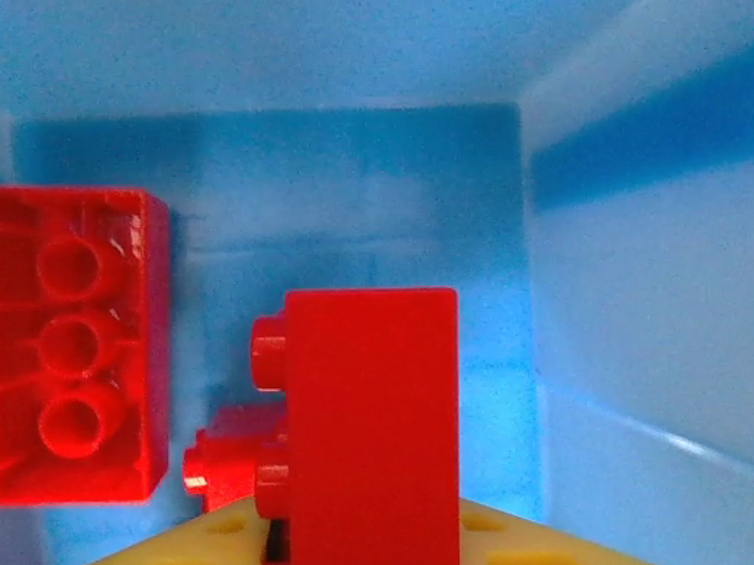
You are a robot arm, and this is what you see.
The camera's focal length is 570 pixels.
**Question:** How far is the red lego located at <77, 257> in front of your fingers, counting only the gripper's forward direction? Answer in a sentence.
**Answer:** Ignoring sideways offset, the red lego located at <77, 257> is ahead of the fingertips along the tool axis by 4.3cm.

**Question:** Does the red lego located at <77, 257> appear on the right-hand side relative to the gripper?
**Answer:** no

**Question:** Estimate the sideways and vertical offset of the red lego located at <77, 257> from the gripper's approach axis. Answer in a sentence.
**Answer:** The in-plane displacement from the gripper axis to the red lego located at <77, 257> amounts to 5.8cm to the left and 3.1cm up.

